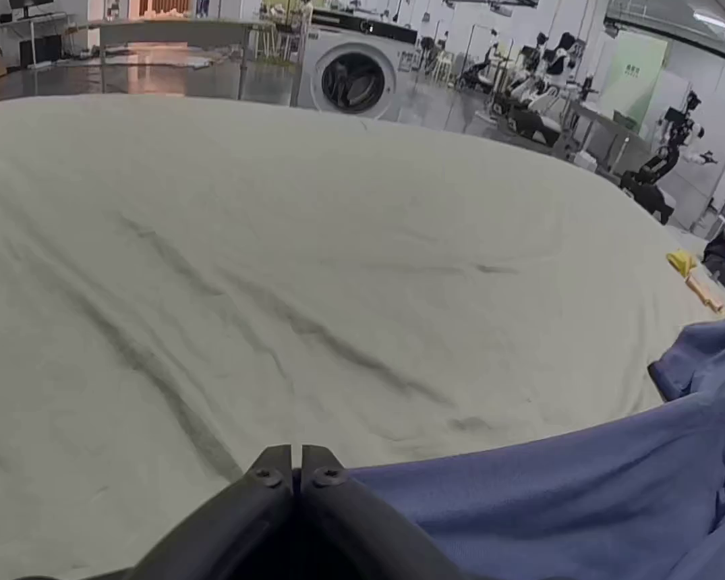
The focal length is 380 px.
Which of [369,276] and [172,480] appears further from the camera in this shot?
[369,276]

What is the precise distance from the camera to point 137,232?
1.090 ft

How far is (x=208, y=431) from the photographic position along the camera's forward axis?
8.44 inches

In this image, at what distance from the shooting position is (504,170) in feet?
2.733

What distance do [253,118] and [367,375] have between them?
61.8cm

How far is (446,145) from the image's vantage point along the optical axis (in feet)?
2.830

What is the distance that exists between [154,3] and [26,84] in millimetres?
3350

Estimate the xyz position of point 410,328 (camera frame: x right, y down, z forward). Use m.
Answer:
(0.043, 0.035, 0.342)

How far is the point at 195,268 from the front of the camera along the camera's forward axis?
319mm

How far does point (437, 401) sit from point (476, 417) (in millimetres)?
36

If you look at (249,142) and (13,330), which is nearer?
(13,330)

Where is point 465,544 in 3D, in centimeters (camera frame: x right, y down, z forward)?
(5.0, 11.1, 14.3)

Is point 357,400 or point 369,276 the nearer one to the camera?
point 357,400

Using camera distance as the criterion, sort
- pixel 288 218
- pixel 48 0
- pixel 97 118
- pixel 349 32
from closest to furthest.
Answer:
pixel 288 218 → pixel 97 118 → pixel 349 32 → pixel 48 0

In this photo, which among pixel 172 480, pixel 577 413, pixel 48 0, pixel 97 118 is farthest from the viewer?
pixel 48 0

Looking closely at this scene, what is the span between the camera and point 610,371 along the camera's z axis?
380 mm

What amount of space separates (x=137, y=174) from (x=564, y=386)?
0.552m

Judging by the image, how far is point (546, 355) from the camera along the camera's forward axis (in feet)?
1.209

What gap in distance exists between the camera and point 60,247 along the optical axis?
11.16 inches

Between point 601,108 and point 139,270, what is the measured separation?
6.207 meters

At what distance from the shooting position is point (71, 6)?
136.78 inches

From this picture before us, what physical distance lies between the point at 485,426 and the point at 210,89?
3793 mm

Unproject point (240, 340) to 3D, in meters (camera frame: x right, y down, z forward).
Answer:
(-0.091, 0.039, 0.277)
